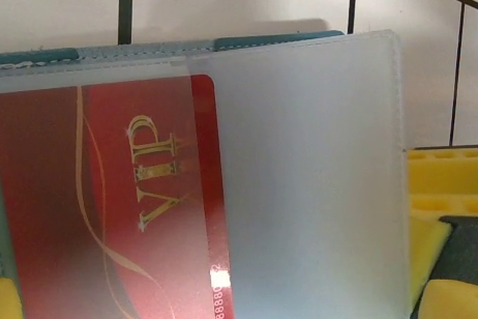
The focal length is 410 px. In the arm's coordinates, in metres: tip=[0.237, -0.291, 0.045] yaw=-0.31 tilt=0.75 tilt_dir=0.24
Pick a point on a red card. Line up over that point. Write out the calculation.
Red card: at (112, 239)
Going straight down, the gripper lands at: (183, 277)
Offset right in the picture ≈ -0.018 m
Offset up in the picture ≈ 0.013 m
Picture right, in the arm's axes = (cos(yaw), sin(yaw)) = (cos(-0.31), sin(-0.31)) = (0.952, -0.305)
Picture up, in the arm's axes = (-sin(yaw), cos(yaw)) = (0.305, 0.952)
Move = offset right * picture right + offset up * picture up = -0.018 * (0.952, -0.305) + 0.013 * (0.305, 0.952) = (-0.013, 0.018) m
Target = tip + move = (0.237, -0.291) + (-0.013, 0.018) = (0.224, -0.273) m
Distance to move = sqrt((-0.013)^2 + 0.018^2) = 0.022 m
Lined up before the move (within 0.02 m)? 0.022 >= 0.02, so no
